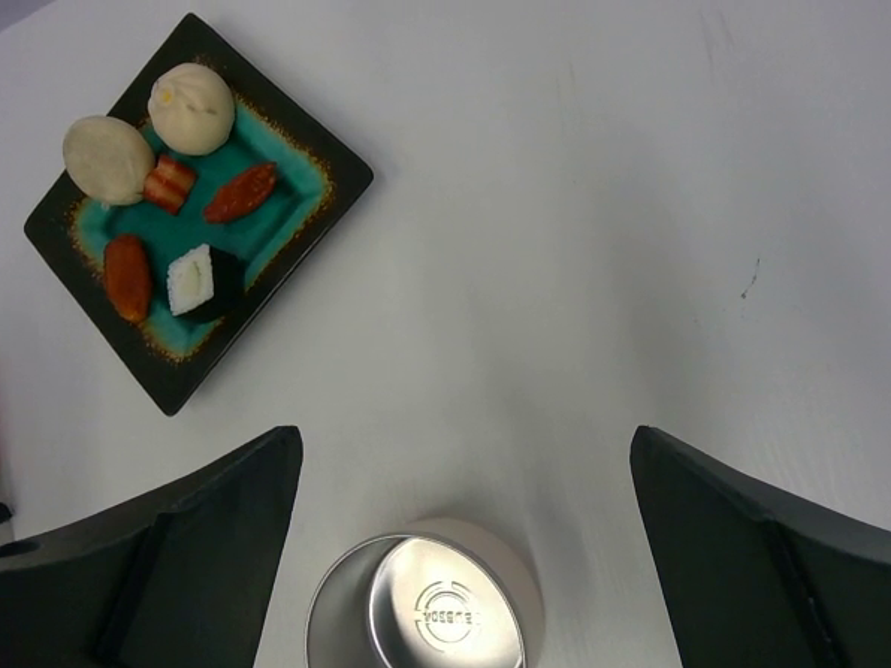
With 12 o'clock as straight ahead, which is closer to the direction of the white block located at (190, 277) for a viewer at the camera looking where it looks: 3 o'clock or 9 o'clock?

9 o'clock

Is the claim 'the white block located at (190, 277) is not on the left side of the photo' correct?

no

